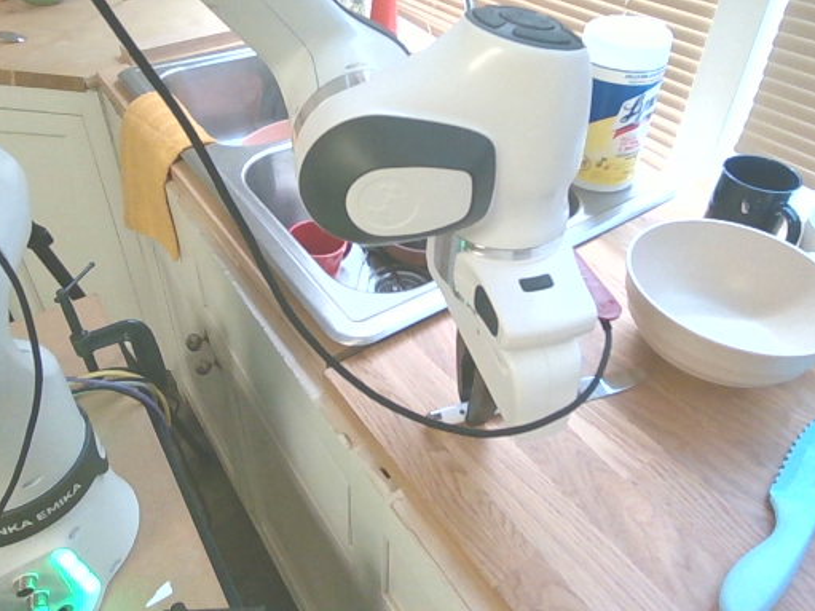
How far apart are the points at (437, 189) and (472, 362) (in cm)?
24.2
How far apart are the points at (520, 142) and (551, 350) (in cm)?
13.2
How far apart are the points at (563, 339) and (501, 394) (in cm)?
6.9
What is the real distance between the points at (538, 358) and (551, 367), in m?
0.010
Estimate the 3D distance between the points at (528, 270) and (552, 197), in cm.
5.0
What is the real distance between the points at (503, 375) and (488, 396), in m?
0.077
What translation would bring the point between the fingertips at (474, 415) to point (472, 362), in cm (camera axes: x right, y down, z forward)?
-0.5, -5.1, -2.0
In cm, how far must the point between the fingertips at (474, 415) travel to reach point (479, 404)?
6.1
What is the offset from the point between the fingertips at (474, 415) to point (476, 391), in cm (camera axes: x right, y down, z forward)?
-0.7, -3.4, -5.1
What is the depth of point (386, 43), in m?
0.424
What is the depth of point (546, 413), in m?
0.402
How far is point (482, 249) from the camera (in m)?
0.398
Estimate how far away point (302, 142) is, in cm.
35.8
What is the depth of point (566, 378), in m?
0.393
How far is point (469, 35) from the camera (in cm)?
33.8
